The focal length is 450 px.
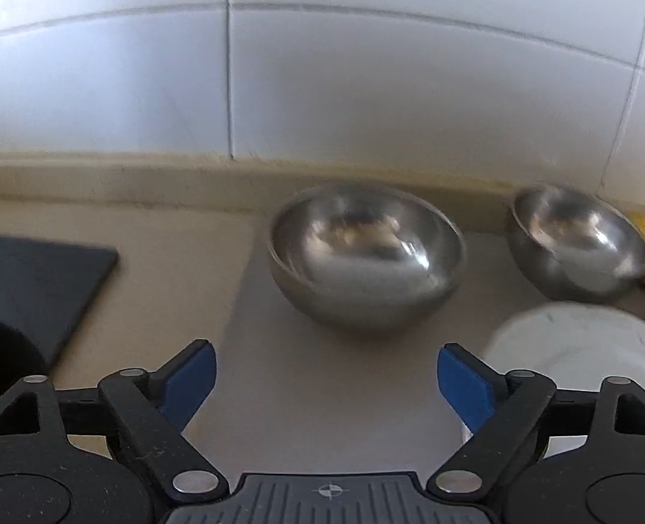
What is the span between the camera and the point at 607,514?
4.7 cm

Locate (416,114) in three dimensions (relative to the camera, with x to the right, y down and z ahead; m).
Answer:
(0.072, -0.112, 0.320)

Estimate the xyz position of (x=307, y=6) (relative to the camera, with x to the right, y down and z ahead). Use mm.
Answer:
(-11, -179, 274)

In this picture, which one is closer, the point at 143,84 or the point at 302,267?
the point at 302,267

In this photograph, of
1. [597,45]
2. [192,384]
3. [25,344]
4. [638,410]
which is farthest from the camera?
[597,45]

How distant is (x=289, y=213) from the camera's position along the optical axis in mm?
273

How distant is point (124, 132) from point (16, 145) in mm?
137

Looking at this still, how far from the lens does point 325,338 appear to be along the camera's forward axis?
0.261 m

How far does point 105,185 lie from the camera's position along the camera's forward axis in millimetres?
359

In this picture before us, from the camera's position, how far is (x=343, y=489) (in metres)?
0.060

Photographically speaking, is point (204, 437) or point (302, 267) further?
point (302, 267)

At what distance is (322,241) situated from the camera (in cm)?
27.8

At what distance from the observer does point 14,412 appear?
73mm

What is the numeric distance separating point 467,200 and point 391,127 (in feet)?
0.282

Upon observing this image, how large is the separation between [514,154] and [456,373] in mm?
273

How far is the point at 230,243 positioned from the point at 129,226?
93mm

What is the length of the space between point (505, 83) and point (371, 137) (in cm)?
11.4

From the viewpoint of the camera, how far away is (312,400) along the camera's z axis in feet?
0.743

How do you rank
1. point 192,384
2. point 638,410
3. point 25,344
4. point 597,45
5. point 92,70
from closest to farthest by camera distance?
point 638,410
point 192,384
point 25,344
point 597,45
point 92,70

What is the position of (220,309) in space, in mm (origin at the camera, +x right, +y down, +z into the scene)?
(-65, 30, 277)

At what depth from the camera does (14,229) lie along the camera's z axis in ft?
1.084

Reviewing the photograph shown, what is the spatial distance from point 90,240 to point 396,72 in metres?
0.272
